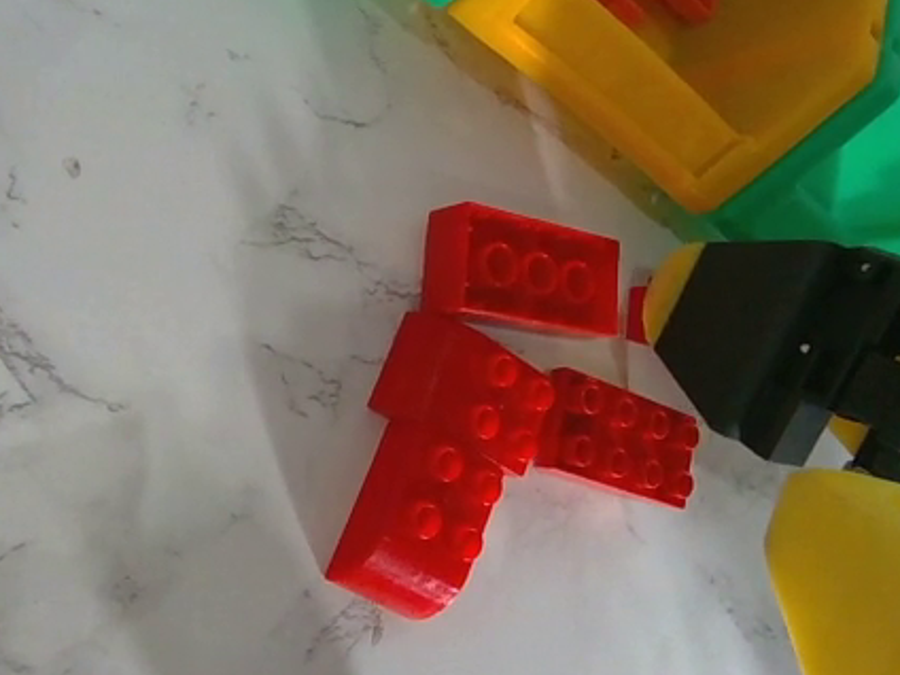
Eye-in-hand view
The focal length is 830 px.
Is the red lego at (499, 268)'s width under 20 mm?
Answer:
No
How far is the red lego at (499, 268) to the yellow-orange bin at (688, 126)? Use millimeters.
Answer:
Around 80 mm
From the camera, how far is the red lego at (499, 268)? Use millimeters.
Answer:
Around 247 mm
